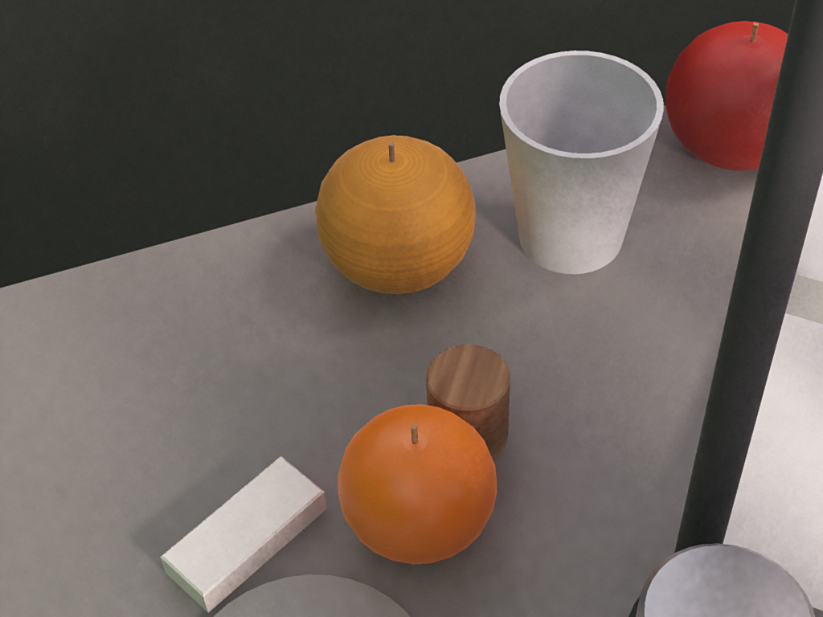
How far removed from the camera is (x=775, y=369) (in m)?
0.592

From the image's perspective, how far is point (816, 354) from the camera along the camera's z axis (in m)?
0.596

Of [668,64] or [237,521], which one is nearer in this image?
[237,521]

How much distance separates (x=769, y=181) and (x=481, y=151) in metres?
0.732

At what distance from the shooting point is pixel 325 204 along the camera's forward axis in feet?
2.031

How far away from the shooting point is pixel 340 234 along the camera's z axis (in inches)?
24.07

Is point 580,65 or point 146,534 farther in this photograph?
point 580,65

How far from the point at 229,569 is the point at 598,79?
0.283 meters

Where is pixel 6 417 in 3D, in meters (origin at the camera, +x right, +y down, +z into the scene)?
(-0.183, 0.049, 0.612)

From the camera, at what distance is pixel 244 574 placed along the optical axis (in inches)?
21.59

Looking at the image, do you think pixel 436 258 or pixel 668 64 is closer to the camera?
pixel 436 258

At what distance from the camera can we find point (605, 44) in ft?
3.456

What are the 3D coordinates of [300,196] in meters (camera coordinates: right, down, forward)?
(-0.087, -0.088, 1.058)

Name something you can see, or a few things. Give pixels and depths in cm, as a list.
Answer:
- cup (571, 188): 60.1 cm

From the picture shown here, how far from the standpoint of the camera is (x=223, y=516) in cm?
55.6

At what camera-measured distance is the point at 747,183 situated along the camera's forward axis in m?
0.693

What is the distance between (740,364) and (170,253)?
1.116 feet

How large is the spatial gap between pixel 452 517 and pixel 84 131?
52.9 cm
